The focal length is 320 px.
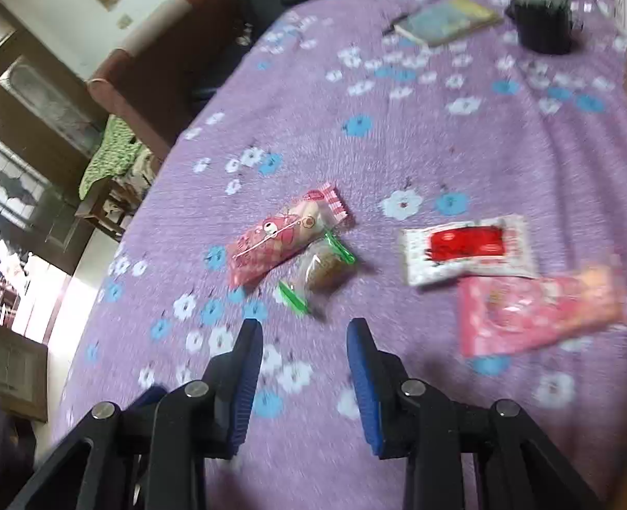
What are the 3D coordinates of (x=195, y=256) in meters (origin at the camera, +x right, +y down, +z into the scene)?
(-0.105, 0.002, 0.269)

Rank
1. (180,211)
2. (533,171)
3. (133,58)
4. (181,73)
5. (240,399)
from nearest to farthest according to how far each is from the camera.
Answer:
(240,399) → (533,171) → (180,211) → (133,58) → (181,73)

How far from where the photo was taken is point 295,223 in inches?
8.20

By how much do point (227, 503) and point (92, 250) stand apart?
2894 millimetres

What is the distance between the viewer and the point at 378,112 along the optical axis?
9.53 inches

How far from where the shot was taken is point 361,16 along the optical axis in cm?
35.6

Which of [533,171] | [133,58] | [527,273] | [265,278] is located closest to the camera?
[527,273]

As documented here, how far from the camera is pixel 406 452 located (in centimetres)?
6.7

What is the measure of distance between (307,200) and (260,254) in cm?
4.9

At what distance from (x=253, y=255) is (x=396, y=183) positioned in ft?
0.357

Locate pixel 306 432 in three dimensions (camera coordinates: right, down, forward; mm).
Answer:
(-3, 98, 157)

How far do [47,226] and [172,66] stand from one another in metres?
2.233

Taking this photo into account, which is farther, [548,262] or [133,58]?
[133,58]

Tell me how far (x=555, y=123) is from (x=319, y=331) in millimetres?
211

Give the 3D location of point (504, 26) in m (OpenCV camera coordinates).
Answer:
(0.204, -0.237, 0.224)

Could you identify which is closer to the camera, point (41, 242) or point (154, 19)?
point (154, 19)

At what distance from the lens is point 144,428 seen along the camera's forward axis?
0.208 ft

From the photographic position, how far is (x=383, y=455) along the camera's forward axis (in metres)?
0.068

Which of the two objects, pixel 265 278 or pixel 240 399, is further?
pixel 265 278

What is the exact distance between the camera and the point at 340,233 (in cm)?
20.8

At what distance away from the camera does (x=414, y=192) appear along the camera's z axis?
0.641 feet

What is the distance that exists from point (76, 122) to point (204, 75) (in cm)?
216.9

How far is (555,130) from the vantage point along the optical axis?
0.507ft
